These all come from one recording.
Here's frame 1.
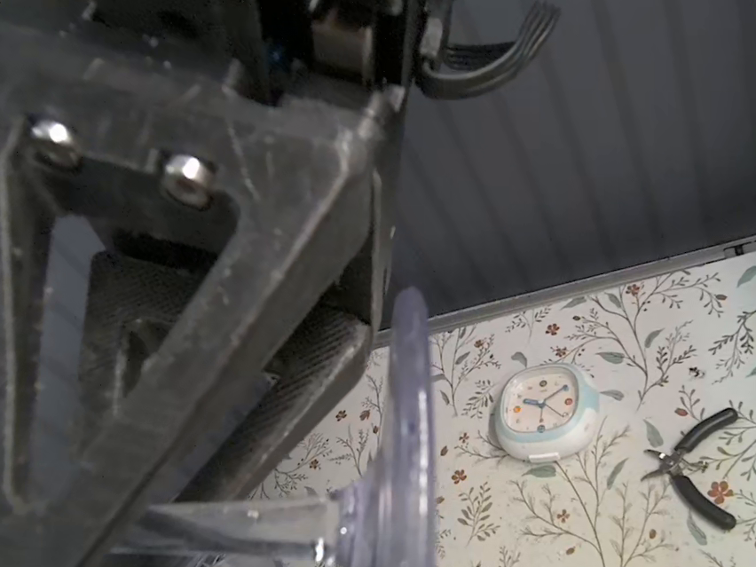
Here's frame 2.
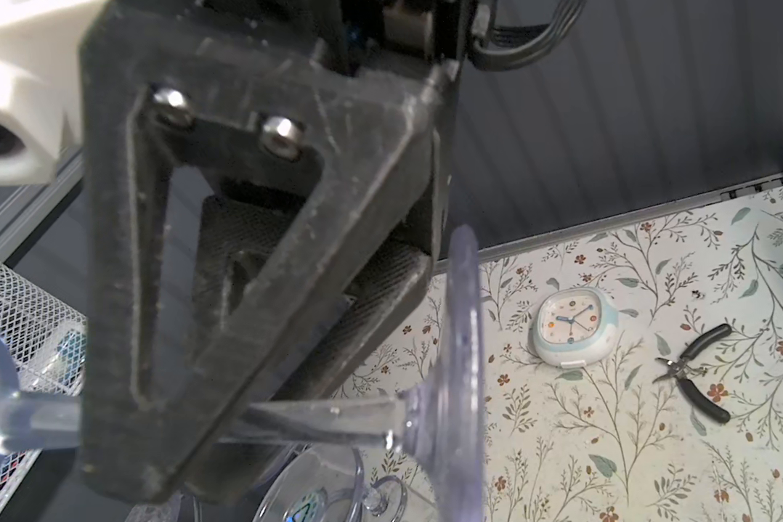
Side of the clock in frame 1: right.
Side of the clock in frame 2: right.
